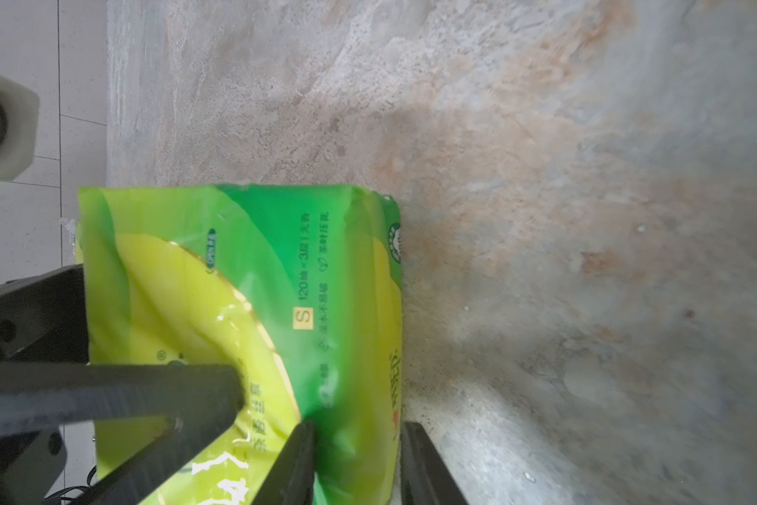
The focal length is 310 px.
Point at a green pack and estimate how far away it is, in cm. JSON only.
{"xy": [251, 278], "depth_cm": 10.6}
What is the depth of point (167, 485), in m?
0.12
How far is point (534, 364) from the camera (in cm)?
10.2
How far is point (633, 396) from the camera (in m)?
0.09
